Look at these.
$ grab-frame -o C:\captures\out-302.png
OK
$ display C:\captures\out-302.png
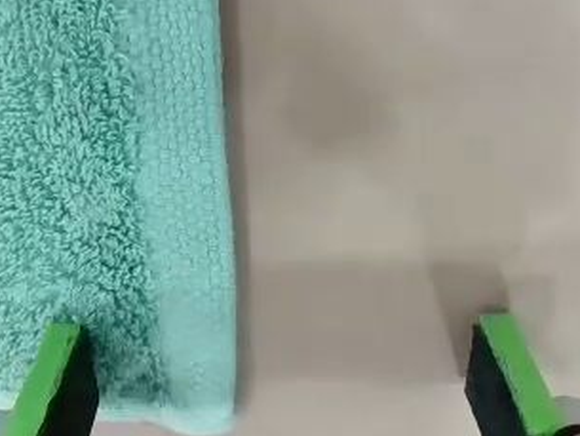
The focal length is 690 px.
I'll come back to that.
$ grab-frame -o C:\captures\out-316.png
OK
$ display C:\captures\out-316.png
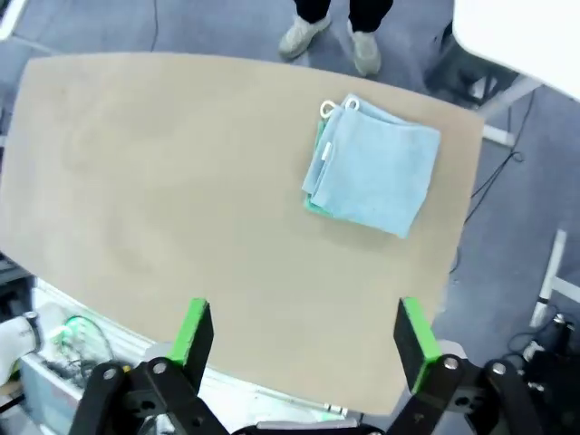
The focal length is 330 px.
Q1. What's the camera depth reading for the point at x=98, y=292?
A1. 26.0 inches

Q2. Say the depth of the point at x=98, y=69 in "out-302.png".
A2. 4.7 inches

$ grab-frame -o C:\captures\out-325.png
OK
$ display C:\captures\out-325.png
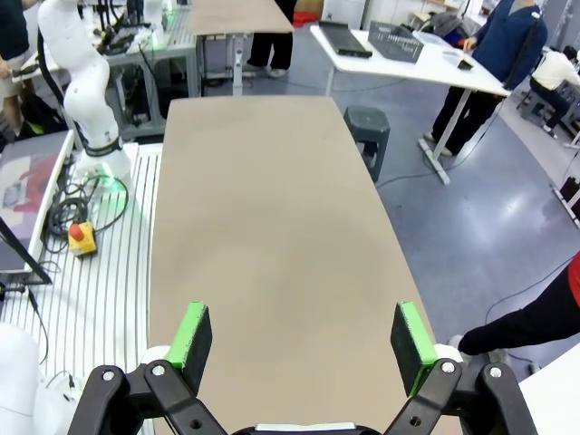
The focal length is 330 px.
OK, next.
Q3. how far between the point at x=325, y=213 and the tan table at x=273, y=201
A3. 5.4 inches

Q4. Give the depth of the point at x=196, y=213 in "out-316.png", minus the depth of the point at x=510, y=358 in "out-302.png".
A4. 18.7 inches

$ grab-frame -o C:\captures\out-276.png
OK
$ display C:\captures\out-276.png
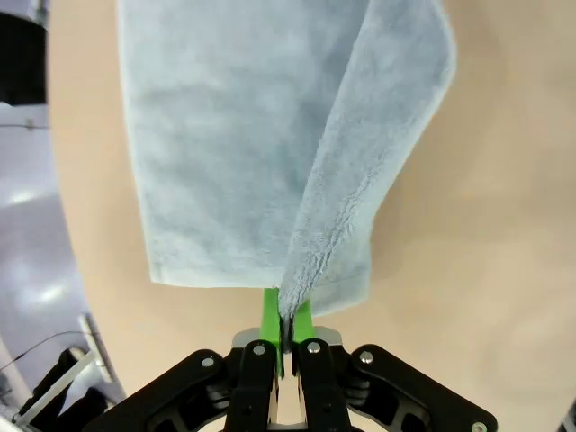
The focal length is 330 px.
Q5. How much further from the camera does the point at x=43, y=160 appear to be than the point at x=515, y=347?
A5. 44.1 inches

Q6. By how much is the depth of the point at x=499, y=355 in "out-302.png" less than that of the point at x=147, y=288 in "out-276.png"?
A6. 7.0 inches

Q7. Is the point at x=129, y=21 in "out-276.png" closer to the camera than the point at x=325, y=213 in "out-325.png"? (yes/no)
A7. yes

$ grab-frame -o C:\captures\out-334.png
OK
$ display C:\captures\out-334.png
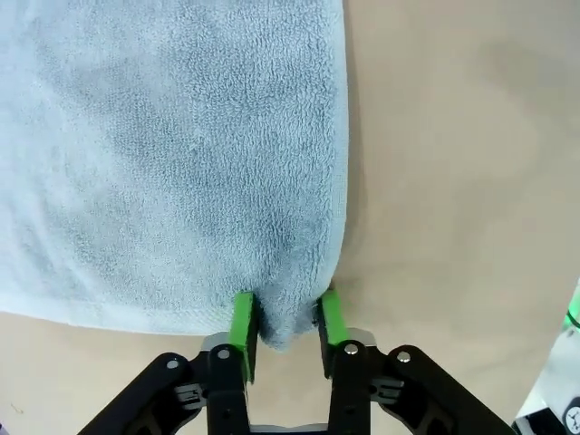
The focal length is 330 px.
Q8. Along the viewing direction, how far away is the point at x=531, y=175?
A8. 5.1 inches

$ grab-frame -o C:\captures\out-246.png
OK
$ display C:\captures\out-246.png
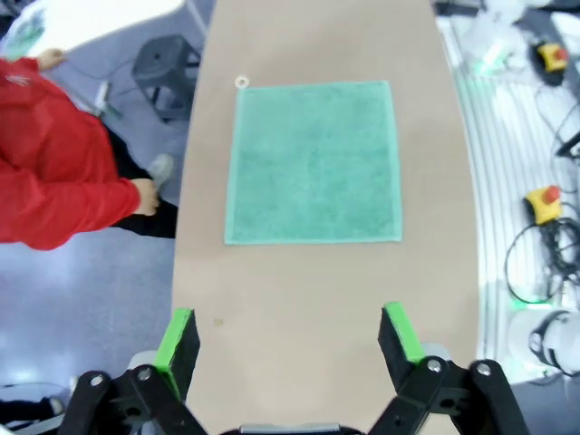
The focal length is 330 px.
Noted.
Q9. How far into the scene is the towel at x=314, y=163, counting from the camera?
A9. 25.0 inches

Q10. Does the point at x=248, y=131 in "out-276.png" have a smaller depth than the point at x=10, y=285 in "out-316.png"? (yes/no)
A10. yes

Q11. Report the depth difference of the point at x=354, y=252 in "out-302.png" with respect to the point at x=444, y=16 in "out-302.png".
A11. 0.9 inches

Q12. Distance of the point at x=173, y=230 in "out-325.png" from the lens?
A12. 29.6 inches

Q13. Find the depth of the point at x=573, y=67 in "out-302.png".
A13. 4.7 inches

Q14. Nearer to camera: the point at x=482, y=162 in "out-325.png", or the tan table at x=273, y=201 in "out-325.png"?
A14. the tan table at x=273, y=201 in "out-325.png"

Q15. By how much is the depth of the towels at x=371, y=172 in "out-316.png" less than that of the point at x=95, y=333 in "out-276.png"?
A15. 44.0 inches

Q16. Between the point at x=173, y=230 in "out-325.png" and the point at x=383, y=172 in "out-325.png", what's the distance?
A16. 73.0 inches

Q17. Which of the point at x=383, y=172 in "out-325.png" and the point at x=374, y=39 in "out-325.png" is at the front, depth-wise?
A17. the point at x=374, y=39 in "out-325.png"

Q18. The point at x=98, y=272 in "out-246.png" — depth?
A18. 65.1 inches

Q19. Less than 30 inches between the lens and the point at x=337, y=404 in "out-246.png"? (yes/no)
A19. yes

